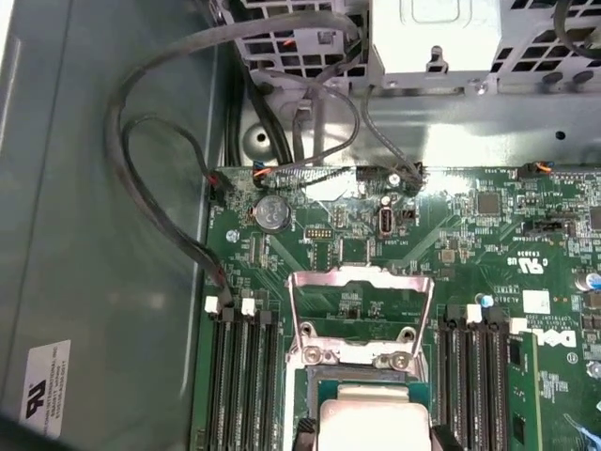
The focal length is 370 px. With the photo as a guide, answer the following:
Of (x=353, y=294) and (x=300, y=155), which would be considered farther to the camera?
(x=300, y=155)

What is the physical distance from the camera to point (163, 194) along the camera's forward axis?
17.9cm

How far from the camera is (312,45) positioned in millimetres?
208

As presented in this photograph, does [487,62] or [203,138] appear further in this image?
[203,138]

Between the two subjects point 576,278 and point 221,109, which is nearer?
point 576,278

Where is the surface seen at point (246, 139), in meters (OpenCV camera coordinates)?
(-0.037, -0.061, 0.251)

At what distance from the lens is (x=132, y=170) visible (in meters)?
0.135

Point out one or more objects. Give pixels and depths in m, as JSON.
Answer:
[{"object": "board", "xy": [487, 244], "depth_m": 0.205}, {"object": "coin battery", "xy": [272, 212], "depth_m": 0.217}, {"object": "cover", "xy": [362, 274], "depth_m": 0.156}]

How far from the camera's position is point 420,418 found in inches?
5.63

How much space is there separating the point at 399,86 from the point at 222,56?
14.5 centimetres

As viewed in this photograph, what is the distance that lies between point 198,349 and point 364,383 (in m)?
0.104

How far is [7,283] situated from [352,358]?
6.09 inches

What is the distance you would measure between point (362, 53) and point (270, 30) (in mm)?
46

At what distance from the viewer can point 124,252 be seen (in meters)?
0.148

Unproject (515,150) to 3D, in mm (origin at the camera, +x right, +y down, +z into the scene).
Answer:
(131, -49, 225)

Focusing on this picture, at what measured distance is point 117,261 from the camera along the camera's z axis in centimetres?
14.4

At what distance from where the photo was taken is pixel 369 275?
156 millimetres

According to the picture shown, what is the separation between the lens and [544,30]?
189 mm
